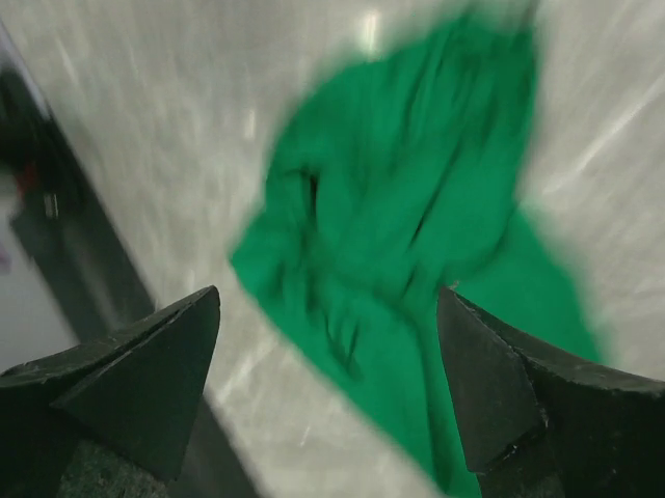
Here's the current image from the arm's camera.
> From point column 374, row 228, how far is point column 289, row 331, in cm? A rough figure will do. Reply in plain English.
The Euclidean distance from point column 374, row 228 to point column 289, row 331 measures 13 cm.
> How much is the distance from point column 570, row 64 to point column 233, row 221, in cm? A rough figure will do. Reply in plain English.
The straight-line distance between point column 570, row 64 and point column 233, row 221 is 32 cm.
> Need the closer of point column 233, row 221 and point column 570, row 64 to the camera. Reply in plain English.
From the camera's viewpoint, the closer of point column 233, row 221 and point column 570, row 64 is point column 570, row 64.
> I'd like the distance from the camera to point column 289, row 89. Use cm. A rough figure will do. Reply in plain English.
The z-distance from the camera to point column 289, row 89 is 38 cm.
